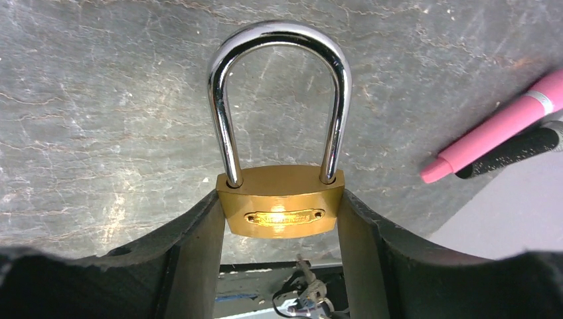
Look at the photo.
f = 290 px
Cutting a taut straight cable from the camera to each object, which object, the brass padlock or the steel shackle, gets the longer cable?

the brass padlock

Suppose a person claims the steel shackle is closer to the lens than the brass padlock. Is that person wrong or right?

right

